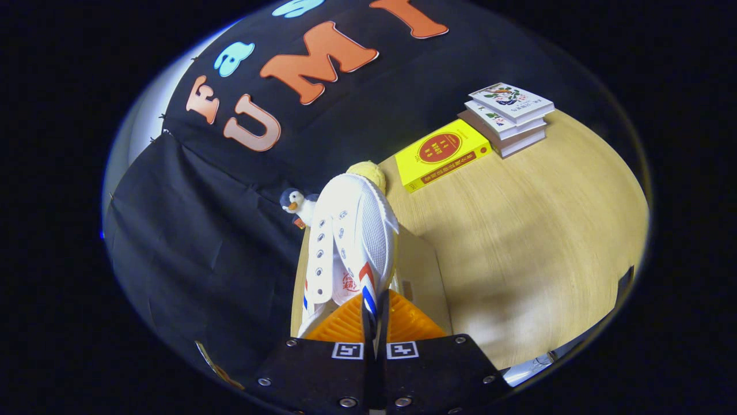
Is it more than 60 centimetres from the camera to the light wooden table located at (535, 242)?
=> no
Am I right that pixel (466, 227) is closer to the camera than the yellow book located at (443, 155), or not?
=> yes
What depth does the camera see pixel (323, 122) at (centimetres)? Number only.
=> 64.8
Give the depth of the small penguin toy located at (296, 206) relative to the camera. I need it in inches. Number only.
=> 25.1
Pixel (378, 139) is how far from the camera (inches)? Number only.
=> 27.9
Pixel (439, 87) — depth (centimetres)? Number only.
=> 49.3
